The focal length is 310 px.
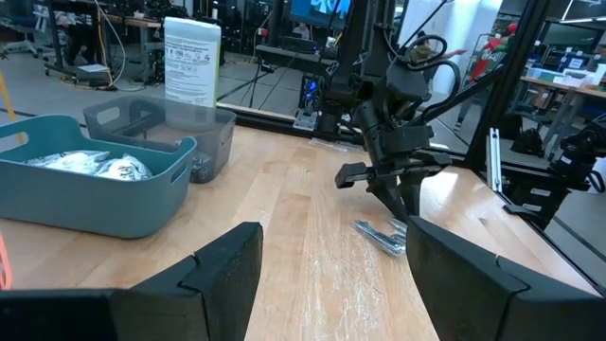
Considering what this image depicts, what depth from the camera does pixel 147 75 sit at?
12.606 feet

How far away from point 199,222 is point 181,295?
0.338 m

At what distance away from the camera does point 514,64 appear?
62.6cm

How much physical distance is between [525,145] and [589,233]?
4.301 ft

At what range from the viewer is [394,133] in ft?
1.404

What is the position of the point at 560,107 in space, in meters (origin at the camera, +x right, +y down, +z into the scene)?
(3.007, -0.784, 3.585)

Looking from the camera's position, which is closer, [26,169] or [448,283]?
[448,283]

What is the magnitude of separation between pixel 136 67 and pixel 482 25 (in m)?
4.570

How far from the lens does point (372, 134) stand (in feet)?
1.505

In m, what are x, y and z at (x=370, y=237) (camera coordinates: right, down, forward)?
(0.084, 0.082, 0.395)

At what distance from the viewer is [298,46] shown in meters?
1.269

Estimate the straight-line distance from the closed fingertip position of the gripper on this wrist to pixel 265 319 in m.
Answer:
0.195

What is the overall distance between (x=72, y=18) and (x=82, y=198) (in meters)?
4.454

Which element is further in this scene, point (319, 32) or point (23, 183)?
point (319, 32)

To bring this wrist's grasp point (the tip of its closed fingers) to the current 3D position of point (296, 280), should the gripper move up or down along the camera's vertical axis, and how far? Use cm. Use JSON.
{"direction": "down", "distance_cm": 9.0}

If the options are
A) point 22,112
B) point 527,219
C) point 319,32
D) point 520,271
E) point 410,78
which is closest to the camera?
point 520,271

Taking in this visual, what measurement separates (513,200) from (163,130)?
79.1cm

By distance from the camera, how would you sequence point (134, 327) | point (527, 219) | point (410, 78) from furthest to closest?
point (527, 219), point (410, 78), point (134, 327)

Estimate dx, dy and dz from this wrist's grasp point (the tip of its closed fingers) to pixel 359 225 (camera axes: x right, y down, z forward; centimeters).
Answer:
(6.2, 5.1, 30.4)

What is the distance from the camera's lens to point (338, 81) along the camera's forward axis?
67.2 centimetres

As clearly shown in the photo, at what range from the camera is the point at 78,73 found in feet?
11.558

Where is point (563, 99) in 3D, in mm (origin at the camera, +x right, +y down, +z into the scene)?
(3024, -865, 3553)

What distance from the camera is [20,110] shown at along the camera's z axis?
2709mm

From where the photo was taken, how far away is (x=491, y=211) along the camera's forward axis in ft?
1.756

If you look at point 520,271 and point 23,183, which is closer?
point 520,271

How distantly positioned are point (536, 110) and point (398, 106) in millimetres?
4335

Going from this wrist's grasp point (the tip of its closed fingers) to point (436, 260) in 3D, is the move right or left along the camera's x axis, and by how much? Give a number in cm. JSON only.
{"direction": "right", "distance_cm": 2.6}
